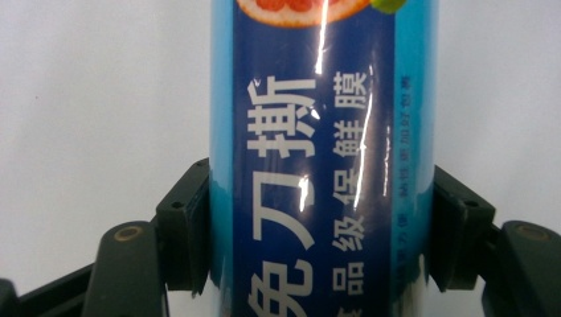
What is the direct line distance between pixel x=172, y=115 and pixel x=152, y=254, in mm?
Best guess: 66 mm.
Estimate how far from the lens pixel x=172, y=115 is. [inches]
Pixel x=172, y=115 sits about 4.5 in away.
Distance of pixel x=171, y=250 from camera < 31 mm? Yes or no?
No.
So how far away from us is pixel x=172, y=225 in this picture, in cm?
6.7 cm.
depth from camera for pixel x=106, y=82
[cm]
The camera is 11.3 cm from pixel x=106, y=82.
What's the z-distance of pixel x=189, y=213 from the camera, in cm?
Depth: 6.8 cm.
